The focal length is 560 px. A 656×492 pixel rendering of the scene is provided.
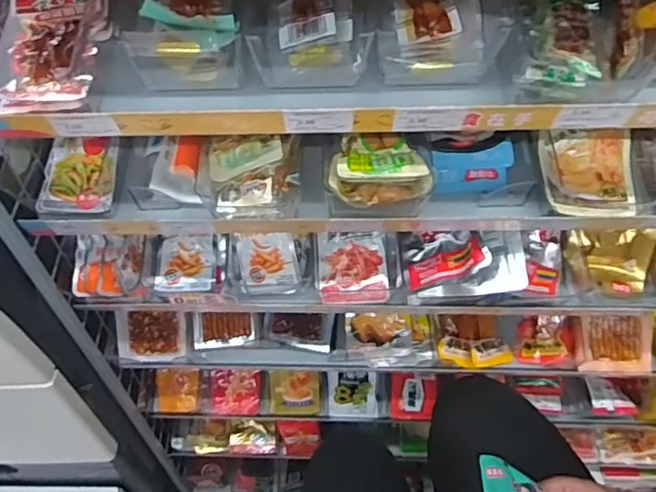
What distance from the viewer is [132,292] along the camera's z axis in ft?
2.016

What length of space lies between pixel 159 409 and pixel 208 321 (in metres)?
0.244

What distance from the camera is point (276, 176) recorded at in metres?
0.514

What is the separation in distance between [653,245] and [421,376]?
15.00 inches

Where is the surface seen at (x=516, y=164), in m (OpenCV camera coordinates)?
(0.175, -0.077, 0.539)

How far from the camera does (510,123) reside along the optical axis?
17.04 inches

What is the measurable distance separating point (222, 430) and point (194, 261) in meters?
0.493

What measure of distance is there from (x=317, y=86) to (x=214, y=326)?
420 millimetres

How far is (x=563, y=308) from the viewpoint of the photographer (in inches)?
25.00

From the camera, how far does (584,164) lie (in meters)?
0.536

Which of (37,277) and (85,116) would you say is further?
(37,277)

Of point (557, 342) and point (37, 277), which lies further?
point (557, 342)

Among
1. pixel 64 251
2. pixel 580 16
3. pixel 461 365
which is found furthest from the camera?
pixel 461 365

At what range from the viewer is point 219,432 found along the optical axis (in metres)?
1.018

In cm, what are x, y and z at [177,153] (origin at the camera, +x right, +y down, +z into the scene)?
(-14.6, -8.9, 53.0)

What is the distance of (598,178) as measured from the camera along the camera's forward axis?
1.756 ft

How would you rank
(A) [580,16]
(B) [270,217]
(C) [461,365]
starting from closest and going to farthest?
(A) [580,16]
(B) [270,217]
(C) [461,365]

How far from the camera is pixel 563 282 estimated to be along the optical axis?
648 mm

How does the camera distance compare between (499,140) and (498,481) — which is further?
(498,481)

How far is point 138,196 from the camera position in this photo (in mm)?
528

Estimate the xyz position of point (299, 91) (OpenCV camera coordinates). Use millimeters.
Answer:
(-23, -124, 447)

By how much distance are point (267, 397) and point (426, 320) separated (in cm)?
29.2

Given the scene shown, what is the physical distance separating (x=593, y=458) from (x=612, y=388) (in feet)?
0.766
